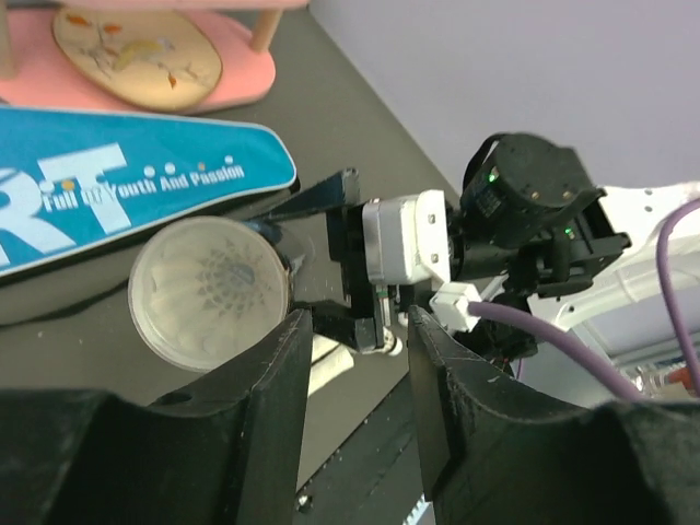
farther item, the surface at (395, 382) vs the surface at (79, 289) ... surface at (395, 382)
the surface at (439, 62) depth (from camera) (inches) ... 32.0
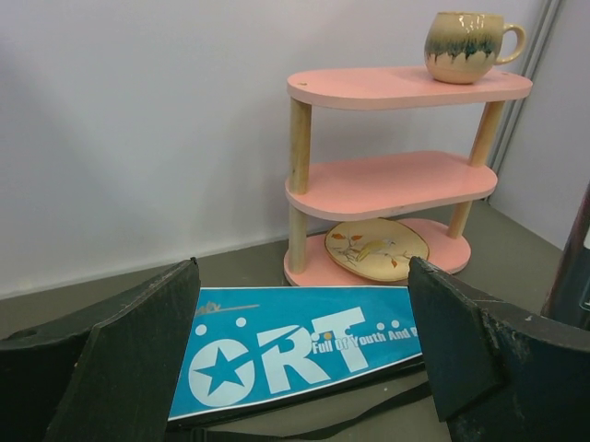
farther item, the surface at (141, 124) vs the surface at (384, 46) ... surface at (384, 46)
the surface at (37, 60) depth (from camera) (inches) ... 19.9
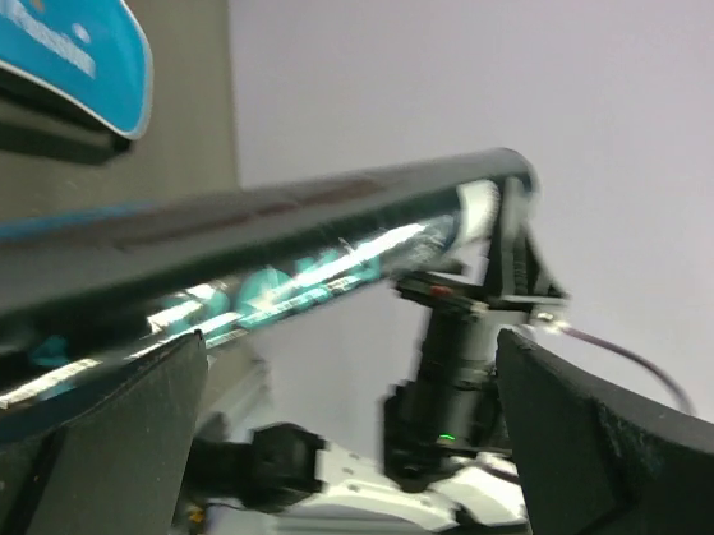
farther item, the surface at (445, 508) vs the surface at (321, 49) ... surface at (321, 49)
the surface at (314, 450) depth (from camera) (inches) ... 21.1
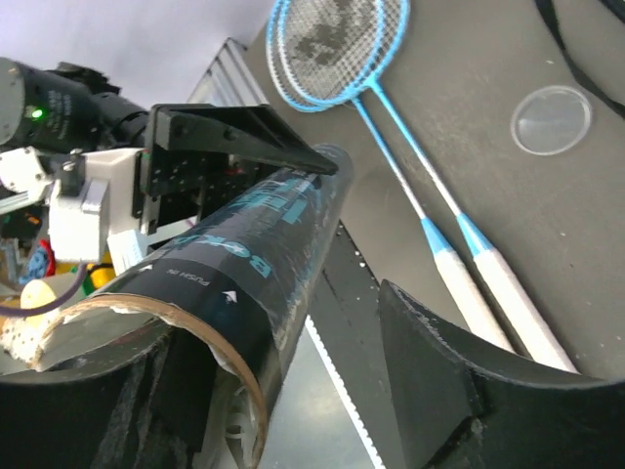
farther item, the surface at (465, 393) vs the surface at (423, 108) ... surface at (423, 108)
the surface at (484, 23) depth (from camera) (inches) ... 16.2
